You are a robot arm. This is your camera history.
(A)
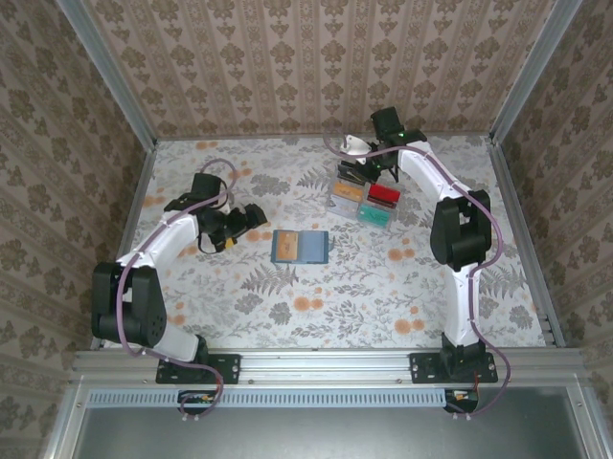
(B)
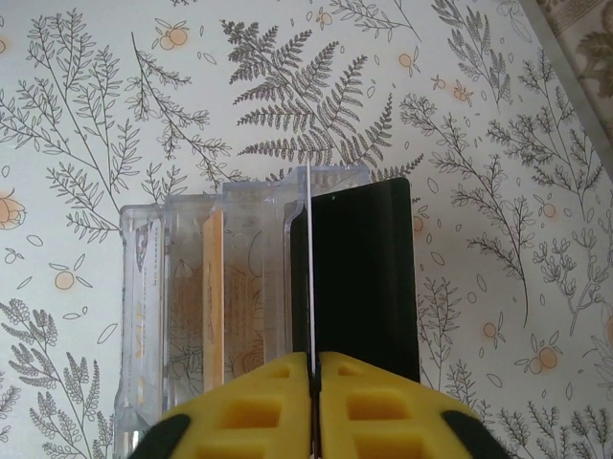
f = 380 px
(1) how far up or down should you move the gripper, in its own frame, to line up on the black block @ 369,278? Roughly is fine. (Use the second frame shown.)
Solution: Up: 0.01 meters.
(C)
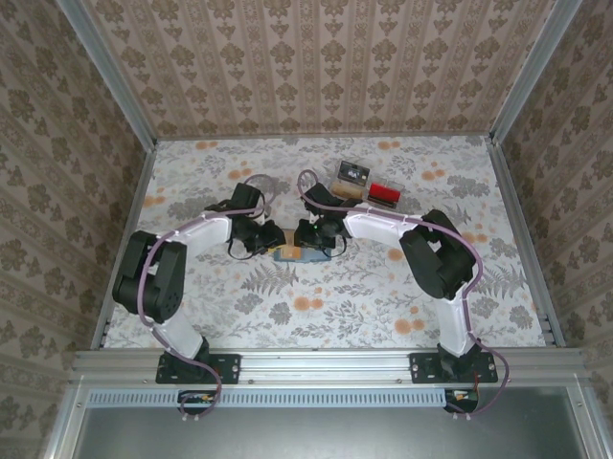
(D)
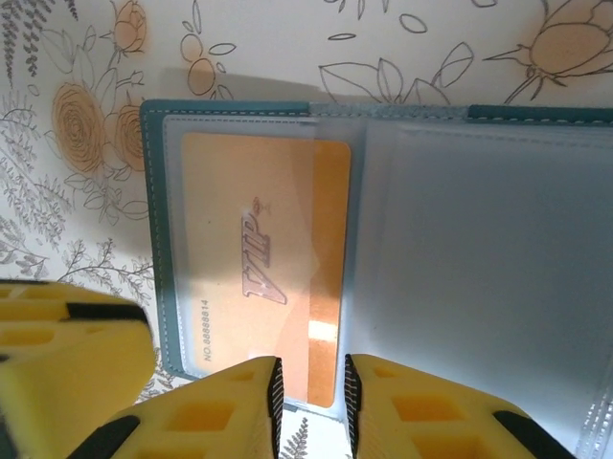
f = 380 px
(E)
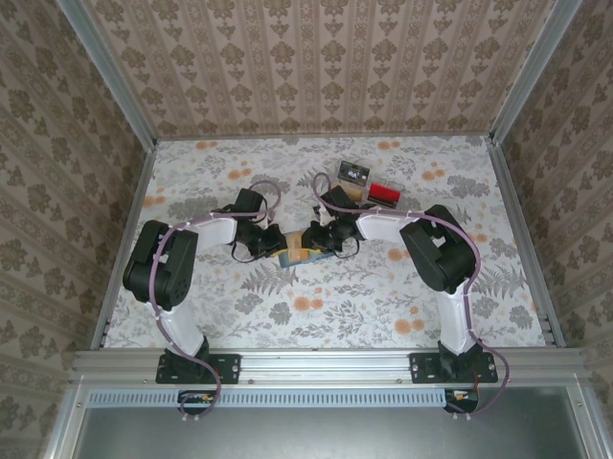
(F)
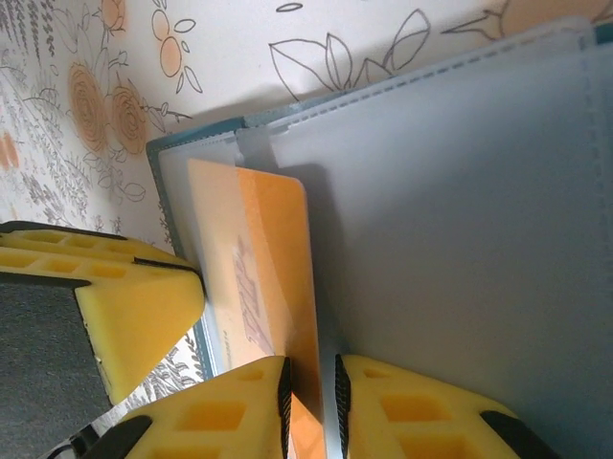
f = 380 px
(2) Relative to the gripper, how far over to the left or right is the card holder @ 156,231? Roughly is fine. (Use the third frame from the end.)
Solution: Left: 0.05 meters.
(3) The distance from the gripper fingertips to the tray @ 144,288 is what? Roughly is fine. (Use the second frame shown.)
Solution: 0.10 meters.
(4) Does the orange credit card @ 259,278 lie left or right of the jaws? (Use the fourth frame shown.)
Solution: Left.
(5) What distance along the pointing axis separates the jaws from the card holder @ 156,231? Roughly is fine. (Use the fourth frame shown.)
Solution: 0.05 meters.
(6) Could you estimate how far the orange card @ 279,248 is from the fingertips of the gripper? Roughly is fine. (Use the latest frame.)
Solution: 0.03 meters.
